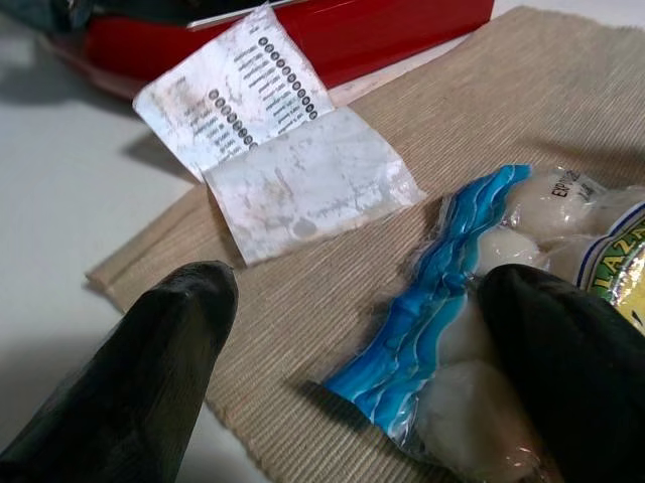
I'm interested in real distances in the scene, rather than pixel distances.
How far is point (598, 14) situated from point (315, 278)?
29.1cm

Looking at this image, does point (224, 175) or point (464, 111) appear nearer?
point (224, 175)

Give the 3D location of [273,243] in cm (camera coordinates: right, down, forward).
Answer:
(-1.7, 0.1, 14.0)

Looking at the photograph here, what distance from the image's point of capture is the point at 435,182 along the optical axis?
16.5cm

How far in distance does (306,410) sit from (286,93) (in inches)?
5.44

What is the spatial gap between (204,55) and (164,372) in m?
0.146

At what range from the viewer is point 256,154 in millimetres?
169

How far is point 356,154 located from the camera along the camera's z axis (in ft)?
0.555

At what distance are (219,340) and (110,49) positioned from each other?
0.165 meters

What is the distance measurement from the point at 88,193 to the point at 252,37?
0.098 m

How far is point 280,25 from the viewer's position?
0.610 ft

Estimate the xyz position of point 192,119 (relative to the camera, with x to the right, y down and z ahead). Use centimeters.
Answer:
(-5.4, -5.0, 16.8)

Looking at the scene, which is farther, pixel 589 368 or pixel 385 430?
pixel 385 430

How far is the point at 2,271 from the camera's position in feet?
0.474

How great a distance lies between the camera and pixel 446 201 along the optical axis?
15.1 cm

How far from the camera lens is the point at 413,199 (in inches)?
6.16

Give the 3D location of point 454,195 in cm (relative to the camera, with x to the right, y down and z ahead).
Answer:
(4.8, -1.7, 14.9)

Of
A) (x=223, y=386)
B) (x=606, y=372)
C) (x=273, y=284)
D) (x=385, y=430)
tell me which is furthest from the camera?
(x=273, y=284)

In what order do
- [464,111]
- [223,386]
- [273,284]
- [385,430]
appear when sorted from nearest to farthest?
[385,430]
[223,386]
[273,284]
[464,111]

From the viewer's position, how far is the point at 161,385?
6.5cm

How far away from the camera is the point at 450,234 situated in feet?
0.436

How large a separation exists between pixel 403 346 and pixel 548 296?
0.037m
